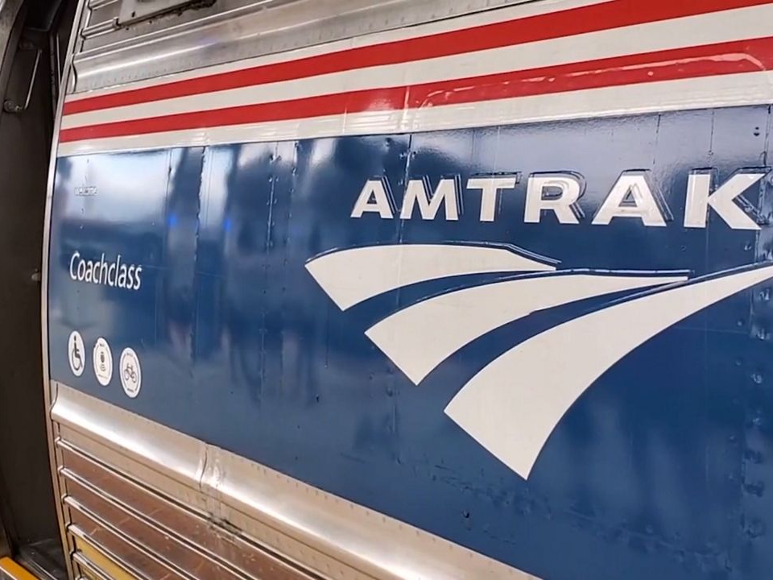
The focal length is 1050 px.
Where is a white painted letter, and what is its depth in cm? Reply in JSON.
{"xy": [718, 199], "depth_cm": 175.3}
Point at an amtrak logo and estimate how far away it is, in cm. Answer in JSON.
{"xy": [508, 297], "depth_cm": 201.2}
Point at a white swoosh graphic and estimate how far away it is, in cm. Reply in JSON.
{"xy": [576, 364], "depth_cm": 191.8}
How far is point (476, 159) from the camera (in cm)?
207.5
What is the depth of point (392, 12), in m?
2.275
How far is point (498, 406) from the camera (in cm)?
203.6
